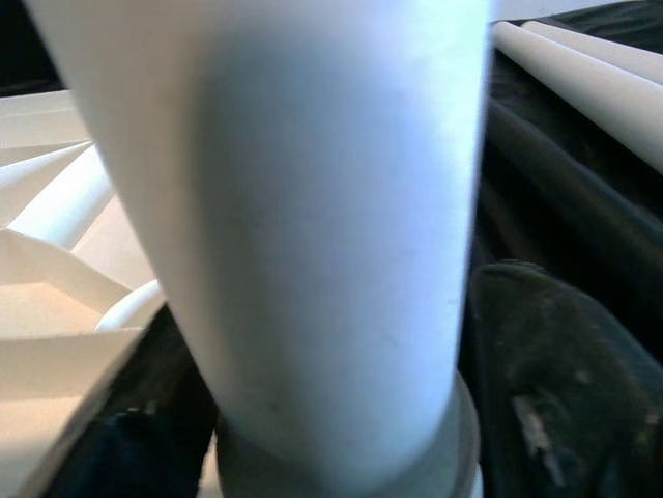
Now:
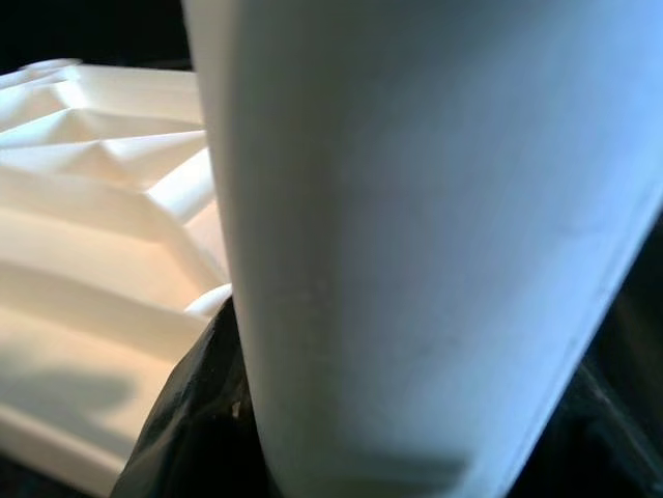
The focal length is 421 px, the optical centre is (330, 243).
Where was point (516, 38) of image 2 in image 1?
out of view
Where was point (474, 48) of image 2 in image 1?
out of view
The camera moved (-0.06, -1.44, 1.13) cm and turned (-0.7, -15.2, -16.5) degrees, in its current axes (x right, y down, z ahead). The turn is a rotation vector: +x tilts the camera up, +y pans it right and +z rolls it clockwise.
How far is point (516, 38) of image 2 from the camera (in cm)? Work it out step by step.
In image 1: out of view, so can't triangulate
Depth ≈ 4.0 cm
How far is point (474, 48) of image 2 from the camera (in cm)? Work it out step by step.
In image 1: out of view, so can't triangulate
Depth ≈ 4.0 cm
